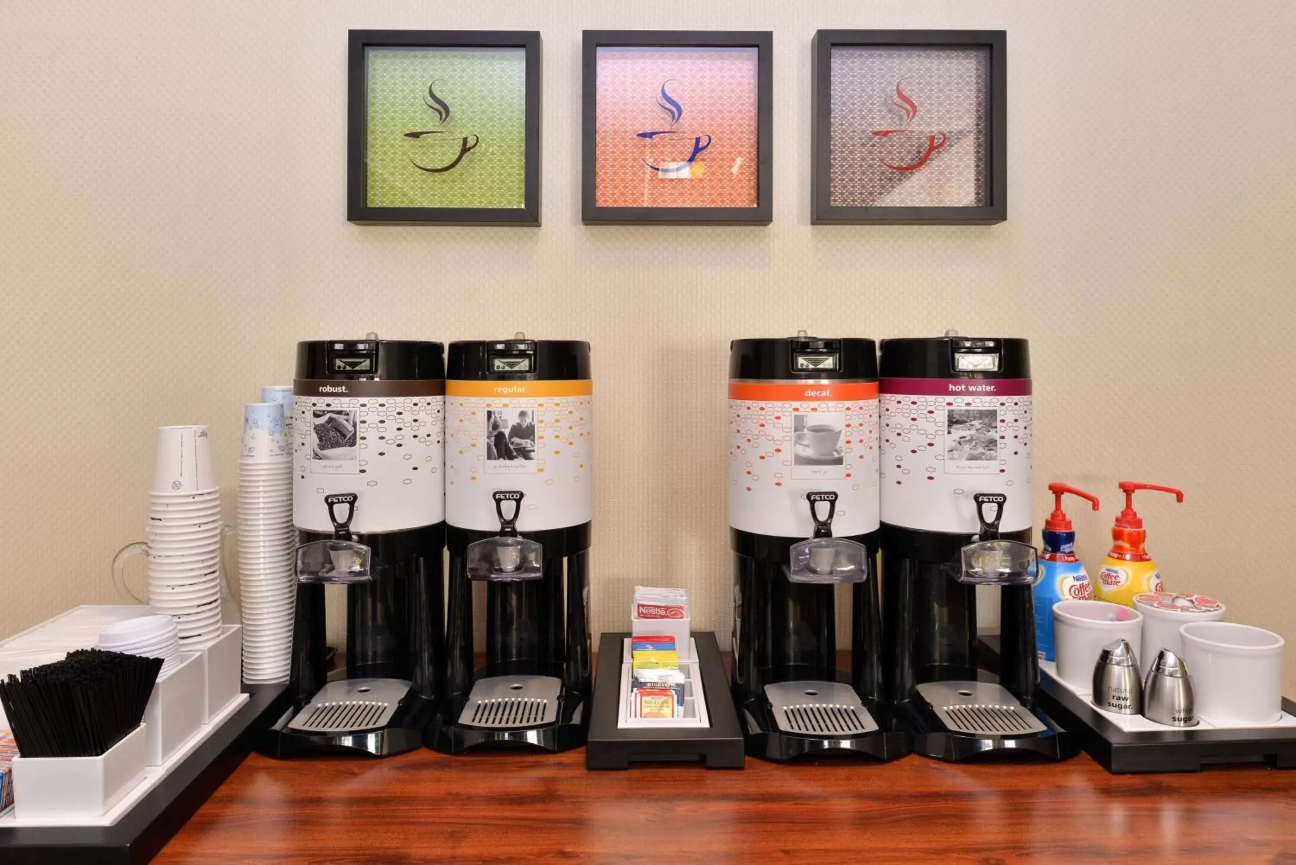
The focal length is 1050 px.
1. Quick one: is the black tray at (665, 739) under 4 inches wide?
no
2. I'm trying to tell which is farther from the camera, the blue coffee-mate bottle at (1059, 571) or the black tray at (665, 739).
My answer is the blue coffee-mate bottle.
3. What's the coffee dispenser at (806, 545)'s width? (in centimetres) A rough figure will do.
I'd estimate 20 centimetres.
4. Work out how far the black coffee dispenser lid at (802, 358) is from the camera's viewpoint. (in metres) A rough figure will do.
About 1.46 metres from the camera.
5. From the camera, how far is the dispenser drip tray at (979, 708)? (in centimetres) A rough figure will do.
About 148 centimetres from the camera.
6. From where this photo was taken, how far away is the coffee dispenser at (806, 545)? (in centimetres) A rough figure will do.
Approximately 143 centimetres.
